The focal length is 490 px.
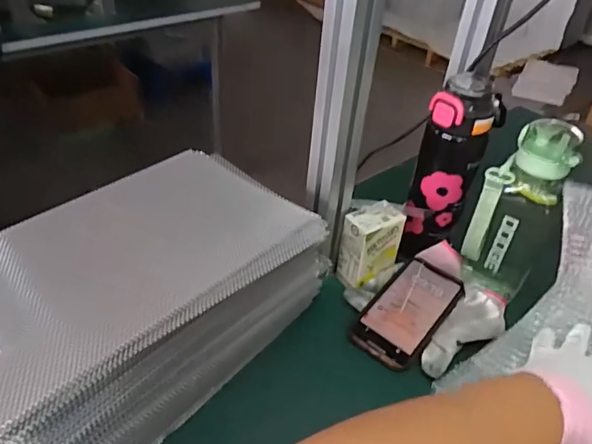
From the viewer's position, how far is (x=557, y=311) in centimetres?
54.2

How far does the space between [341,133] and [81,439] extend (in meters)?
0.366

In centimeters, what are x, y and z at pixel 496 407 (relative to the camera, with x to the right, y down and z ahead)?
(14.0, 12.9, 34.0)

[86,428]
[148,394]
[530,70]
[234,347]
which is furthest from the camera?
[530,70]

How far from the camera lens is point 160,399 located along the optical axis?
1.438ft

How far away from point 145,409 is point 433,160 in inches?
17.15

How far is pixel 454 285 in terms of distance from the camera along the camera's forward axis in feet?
2.061

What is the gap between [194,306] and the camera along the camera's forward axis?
0.423m

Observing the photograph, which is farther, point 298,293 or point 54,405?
point 298,293

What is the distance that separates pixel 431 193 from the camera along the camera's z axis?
0.614 m

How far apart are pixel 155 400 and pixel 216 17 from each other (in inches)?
63.09

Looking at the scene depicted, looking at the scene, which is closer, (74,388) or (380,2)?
(74,388)

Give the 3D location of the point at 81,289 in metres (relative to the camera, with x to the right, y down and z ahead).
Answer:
(-0.248, 0.078, 0.566)

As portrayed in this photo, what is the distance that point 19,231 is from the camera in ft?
1.638

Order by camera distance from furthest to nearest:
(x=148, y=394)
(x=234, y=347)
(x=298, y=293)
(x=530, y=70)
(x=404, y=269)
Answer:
(x=530, y=70), (x=404, y=269), (x=298, y=293), (x=234, y=347), (x=148, y=394)

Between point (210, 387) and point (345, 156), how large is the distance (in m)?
0.286

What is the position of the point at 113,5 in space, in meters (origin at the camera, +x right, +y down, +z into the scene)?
(-0.560, -0.664, 1.500)

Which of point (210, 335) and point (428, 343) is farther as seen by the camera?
point (428, 343)

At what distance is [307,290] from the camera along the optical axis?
1.884 feet

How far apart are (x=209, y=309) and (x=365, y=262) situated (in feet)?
0.759

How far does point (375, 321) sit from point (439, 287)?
10.3 centimetres

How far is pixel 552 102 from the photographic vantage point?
255.3 centimetres

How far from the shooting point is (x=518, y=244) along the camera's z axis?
64.7 cm
